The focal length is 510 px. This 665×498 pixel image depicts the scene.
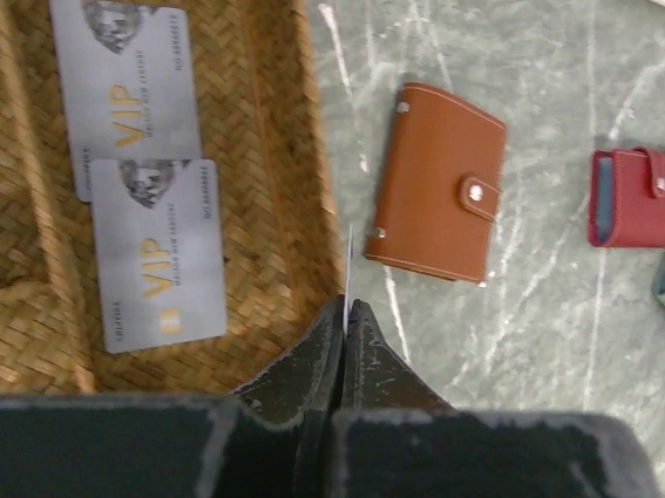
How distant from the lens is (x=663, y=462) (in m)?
0.437

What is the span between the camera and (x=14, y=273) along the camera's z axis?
21.6cm

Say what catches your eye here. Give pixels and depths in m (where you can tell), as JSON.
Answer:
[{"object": "woven tray", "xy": [276, 107], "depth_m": 0.244}, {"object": "edge-on pale card", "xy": [347, 259]}]

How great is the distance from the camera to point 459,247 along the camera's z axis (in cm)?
29.6

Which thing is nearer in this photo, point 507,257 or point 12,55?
point 12,55

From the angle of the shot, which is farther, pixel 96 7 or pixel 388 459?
pixel 96 7

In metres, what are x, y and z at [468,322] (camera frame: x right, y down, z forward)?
(0.090, 0.049, 0.327)

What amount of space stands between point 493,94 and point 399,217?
0.120m

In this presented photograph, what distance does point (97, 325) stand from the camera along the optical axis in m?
0.230

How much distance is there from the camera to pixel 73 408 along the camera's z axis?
1.39 inches

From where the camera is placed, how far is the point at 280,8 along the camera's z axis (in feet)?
0.711

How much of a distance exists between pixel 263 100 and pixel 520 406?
269mm

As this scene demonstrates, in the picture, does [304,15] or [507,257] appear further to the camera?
[507,257]

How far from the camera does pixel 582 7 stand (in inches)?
14.33

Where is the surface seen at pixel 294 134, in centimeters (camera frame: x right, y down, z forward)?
(-1.6, -5.2, 23.0)

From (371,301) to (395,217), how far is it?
0.170 feet

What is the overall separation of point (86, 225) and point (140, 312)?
0.044m

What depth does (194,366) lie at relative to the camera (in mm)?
248
